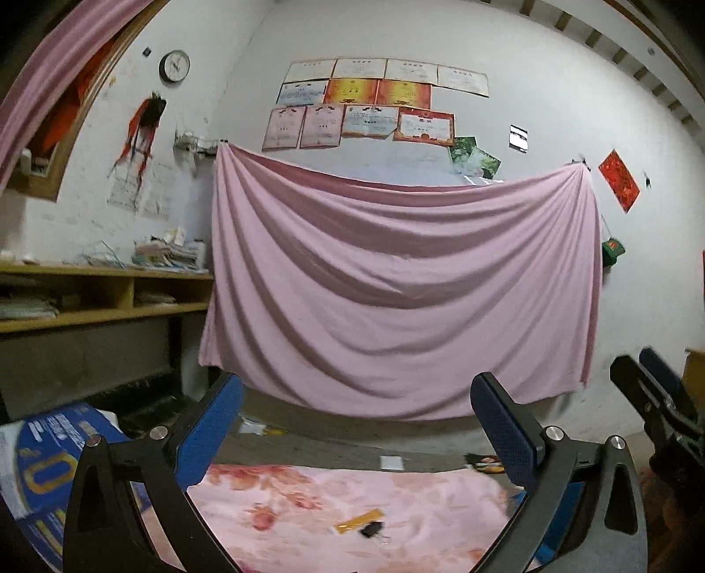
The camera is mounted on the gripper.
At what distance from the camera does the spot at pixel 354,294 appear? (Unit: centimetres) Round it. Roughly 105 cm.
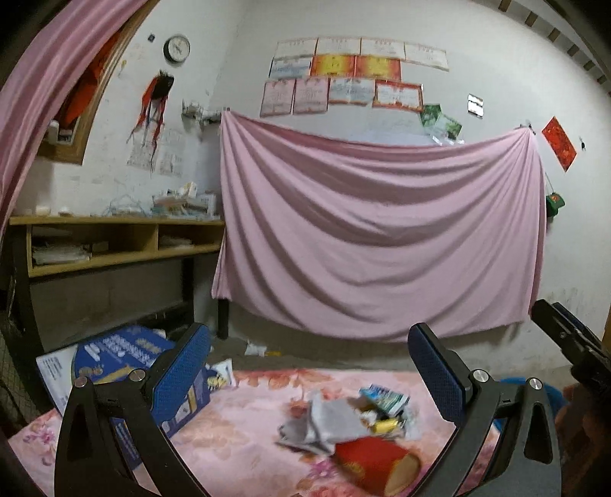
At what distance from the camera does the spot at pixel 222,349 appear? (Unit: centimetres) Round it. Roughly 118 cm.
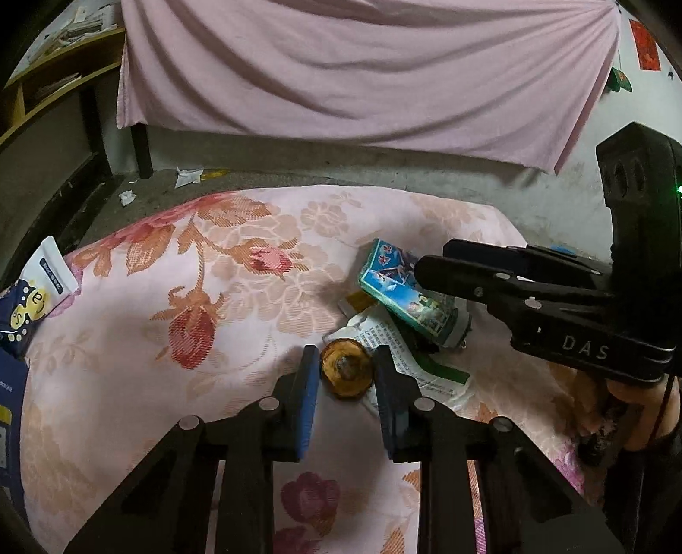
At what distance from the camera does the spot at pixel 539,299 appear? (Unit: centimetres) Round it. Roughly 8 cm.
